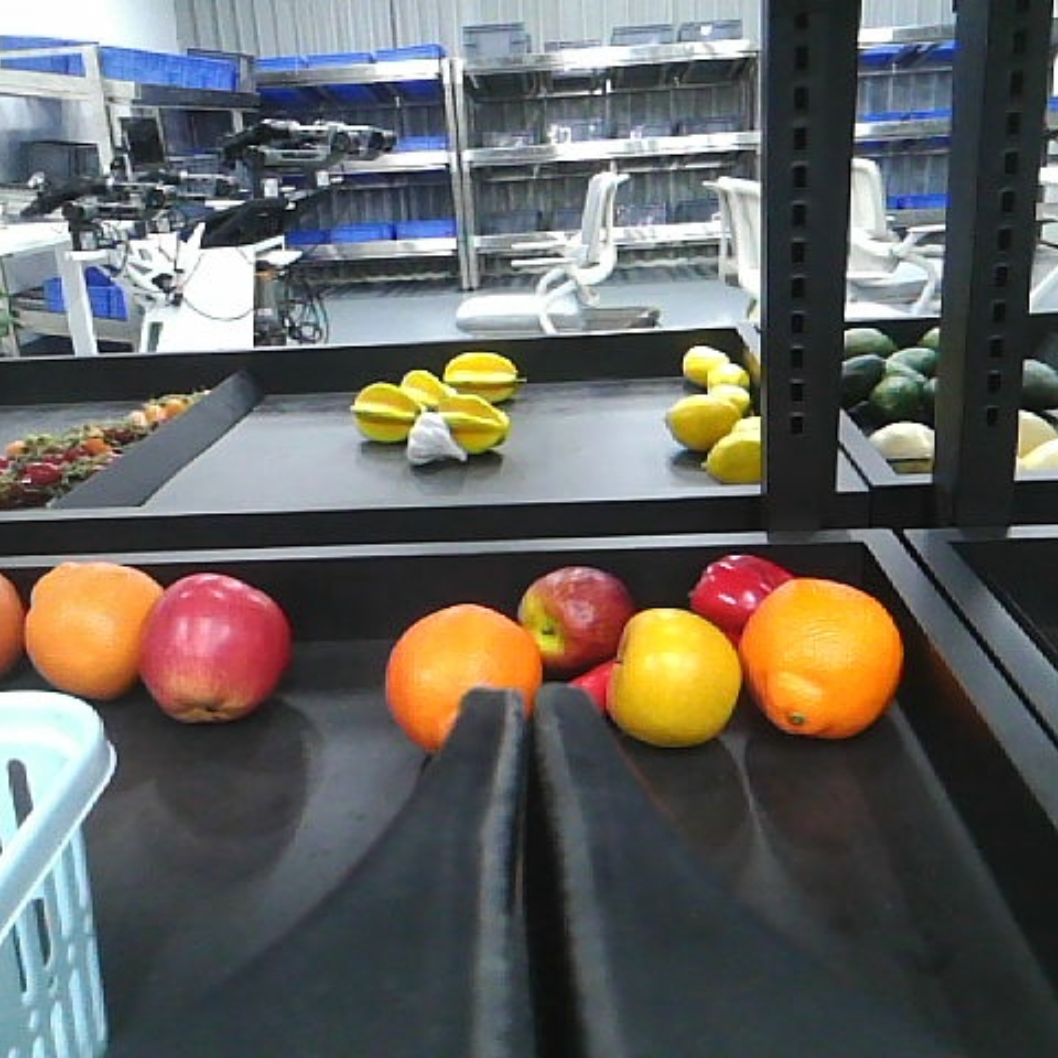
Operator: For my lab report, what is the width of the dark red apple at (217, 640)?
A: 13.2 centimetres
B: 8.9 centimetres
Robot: B
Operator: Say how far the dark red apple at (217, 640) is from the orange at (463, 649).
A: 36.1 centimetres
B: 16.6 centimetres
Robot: B
